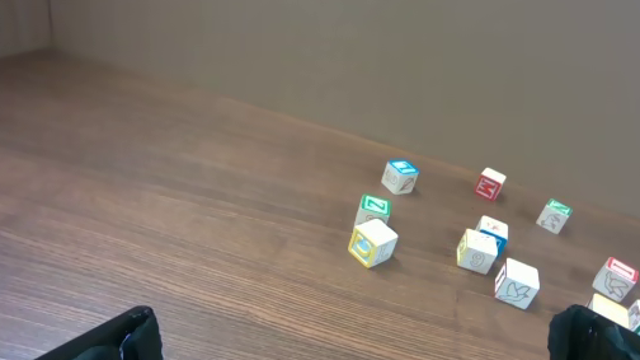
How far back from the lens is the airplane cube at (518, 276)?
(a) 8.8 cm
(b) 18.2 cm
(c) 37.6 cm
(c) 37.6 cm
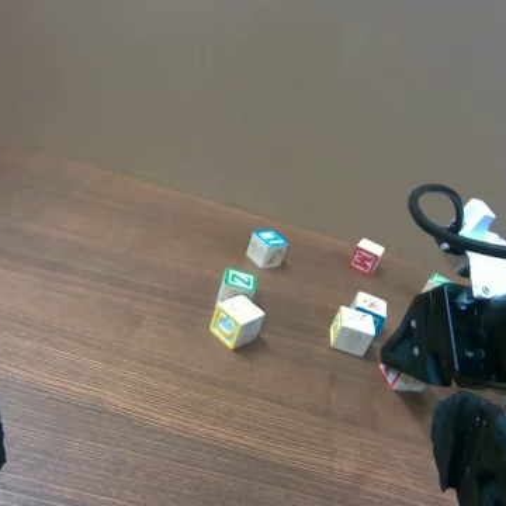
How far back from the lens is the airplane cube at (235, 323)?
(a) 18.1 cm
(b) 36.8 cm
(b) 36.8 cm
